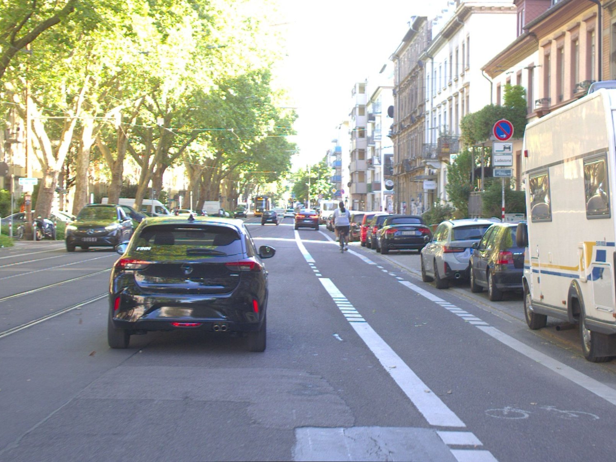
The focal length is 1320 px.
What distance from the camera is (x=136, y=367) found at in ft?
42.0

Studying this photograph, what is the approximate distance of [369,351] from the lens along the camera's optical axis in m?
14.8

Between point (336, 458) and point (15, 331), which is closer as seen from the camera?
point (336, 458)

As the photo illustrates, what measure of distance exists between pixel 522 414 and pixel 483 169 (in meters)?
50.0

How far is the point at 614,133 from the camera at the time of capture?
41.2 feet

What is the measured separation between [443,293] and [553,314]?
31.0 ft

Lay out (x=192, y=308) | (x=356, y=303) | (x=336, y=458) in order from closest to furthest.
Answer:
(x=336, y=458) → (x=192, y=308) → (x=356, y=303)

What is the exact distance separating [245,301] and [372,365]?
1.45 m

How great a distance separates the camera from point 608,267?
13.2m

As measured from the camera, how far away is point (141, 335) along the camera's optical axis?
1354cm

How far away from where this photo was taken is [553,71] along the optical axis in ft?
166

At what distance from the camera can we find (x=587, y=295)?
14.2m

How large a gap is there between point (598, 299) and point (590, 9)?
3146cm

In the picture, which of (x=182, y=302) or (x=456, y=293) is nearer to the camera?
(x=182, y=302)

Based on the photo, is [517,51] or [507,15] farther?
[507,15]

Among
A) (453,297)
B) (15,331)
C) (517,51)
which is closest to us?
(15,331)

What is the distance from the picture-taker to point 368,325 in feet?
59.8

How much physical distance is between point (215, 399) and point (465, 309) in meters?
11.5

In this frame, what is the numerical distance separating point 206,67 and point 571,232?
61632 millimetres

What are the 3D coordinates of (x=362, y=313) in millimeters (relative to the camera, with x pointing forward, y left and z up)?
(20079, -836, -1250)

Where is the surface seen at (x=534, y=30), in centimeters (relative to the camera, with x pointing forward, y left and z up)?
(5644, -966, 852)

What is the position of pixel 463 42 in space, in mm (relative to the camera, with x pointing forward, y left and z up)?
(79211, -9329, 11268)

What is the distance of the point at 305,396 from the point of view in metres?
11.0
